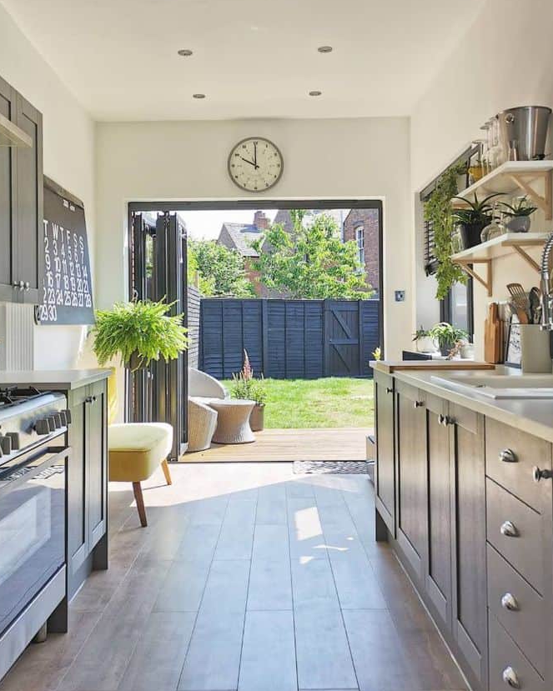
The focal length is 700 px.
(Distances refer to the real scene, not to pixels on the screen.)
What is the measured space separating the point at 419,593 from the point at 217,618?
80 cm

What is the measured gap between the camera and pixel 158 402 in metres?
5.97

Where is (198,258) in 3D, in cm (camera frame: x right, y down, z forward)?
(-116, -129, 1040)

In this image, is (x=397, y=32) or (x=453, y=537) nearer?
(x=453, y=537)

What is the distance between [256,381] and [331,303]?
1915 mm

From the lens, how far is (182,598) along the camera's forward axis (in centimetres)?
280

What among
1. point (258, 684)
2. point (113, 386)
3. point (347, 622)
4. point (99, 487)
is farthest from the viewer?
point (113, 386)

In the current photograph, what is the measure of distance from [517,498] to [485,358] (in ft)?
6.50

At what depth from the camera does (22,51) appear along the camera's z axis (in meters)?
4.08

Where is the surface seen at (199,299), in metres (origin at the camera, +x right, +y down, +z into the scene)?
(-0.90, -0.54, 8.14)

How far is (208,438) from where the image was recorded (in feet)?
20.8

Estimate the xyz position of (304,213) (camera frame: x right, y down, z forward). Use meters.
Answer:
(0.43, -2.02, 10.78)

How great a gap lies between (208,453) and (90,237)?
212cm

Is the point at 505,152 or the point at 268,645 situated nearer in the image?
the point at 268,645

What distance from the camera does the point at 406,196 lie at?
576 cm

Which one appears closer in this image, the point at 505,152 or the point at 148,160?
the point at 505,152

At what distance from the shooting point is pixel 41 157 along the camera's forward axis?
3.28 meters

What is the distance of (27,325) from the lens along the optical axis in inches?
158

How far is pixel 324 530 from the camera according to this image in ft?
12.4

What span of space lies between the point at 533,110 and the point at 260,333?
646 centimetres

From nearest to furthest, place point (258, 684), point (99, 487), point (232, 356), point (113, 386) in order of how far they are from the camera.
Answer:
point (258, 684) < point (99, 487) < point (113, 386) < point (232, 356)

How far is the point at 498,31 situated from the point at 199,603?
310 centimetres

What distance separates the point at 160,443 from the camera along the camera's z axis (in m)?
4.05
